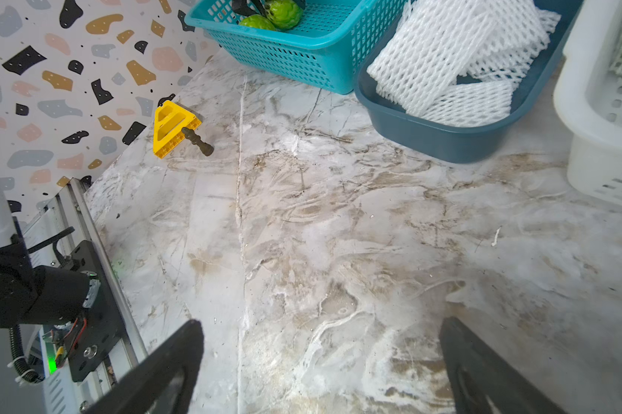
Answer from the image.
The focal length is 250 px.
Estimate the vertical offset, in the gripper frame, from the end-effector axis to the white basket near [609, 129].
Up 0.056 metres
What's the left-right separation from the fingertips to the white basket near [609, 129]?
Right 0.147 metres
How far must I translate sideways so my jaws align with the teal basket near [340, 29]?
Right 0.016 metres
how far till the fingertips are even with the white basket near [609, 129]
Approx. 0.067 metres
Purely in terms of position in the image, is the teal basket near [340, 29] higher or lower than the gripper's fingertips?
Higher
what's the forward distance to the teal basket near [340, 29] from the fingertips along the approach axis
Approx. 0.231 metres
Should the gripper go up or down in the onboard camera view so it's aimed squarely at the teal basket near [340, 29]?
Up
